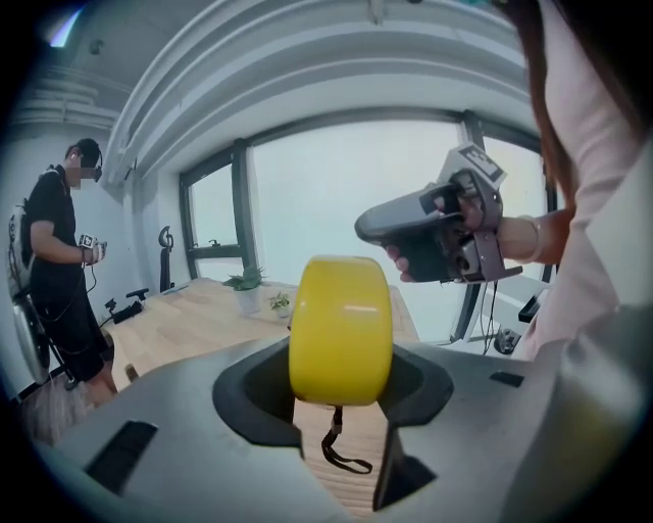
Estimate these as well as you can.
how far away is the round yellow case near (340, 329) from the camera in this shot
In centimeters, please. 6.5
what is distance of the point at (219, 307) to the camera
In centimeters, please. 56.2
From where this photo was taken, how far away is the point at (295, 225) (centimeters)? 110.4
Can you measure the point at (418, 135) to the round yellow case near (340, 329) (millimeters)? 1252
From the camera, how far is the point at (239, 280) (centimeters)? 49.4
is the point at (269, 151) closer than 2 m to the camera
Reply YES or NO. YES
